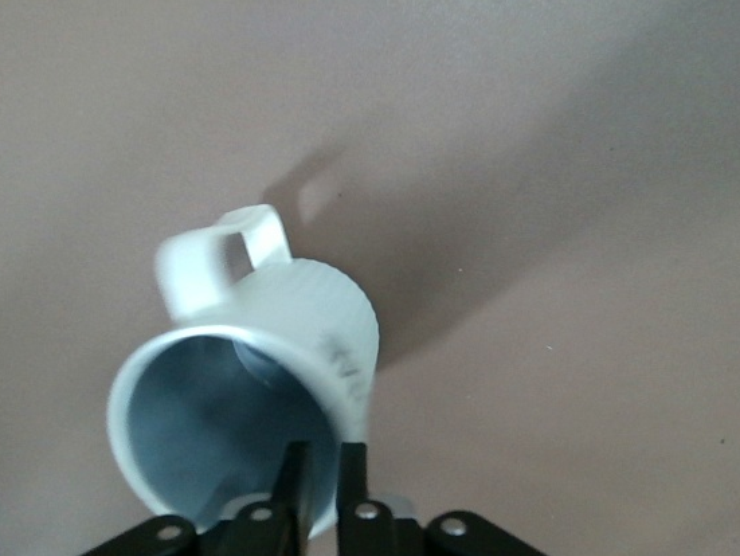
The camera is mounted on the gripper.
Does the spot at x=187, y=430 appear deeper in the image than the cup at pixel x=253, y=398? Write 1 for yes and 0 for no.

0

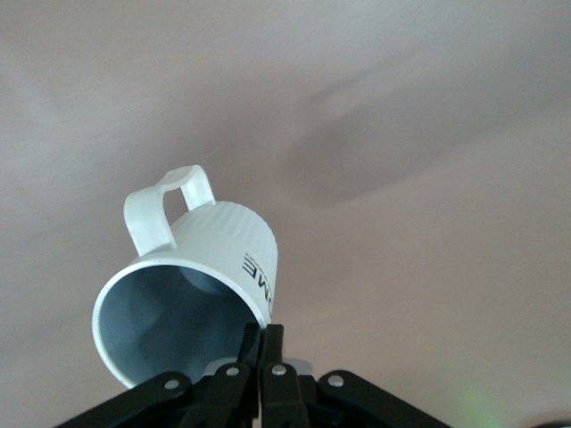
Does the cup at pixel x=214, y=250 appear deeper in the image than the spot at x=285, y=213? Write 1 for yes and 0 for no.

0

